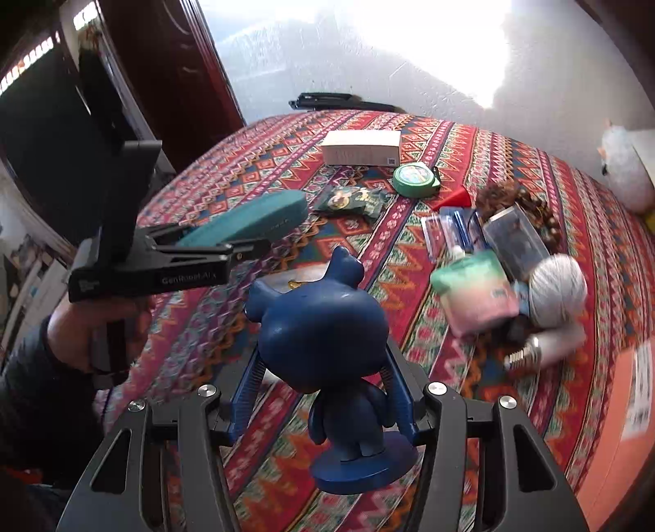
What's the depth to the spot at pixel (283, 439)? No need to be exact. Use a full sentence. The distance from the camera to the spot at pixel (283, 439) is 167 millimeters.
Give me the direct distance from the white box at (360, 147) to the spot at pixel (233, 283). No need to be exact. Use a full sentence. Measured in 3D, the distance from the white box at (360, 147) to the spot at pixel (233, 283) is 253 millimeters.
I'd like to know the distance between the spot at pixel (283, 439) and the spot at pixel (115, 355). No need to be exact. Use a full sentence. The straight-line distance between the spot at pixel (283, 439) and the spot at pixel (115, 355) is 147 millimeters.
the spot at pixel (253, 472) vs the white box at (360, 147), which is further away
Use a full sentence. Of the pair the spot at pixel (253, 472) and the white box at (360, 147), the one farther out is the white box at (360, 147).
